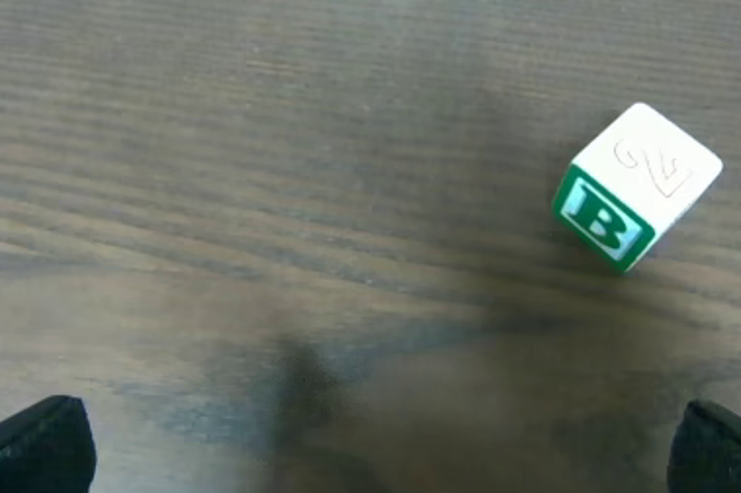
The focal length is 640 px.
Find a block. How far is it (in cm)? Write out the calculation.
Pixel: (648, 169)
Edges: (582, 238), (680, 129)
Apparent span = sqrt((680 - 582)^2 + (238 - 129)^2) = 147 px
Actual span: about 4.1 cm
Depth = focal length * actual span / apparent span = 640 * 4.1 / 147 = 17.9 cm
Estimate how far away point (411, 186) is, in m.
0.205
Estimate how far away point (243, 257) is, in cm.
19.4
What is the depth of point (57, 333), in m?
0.184
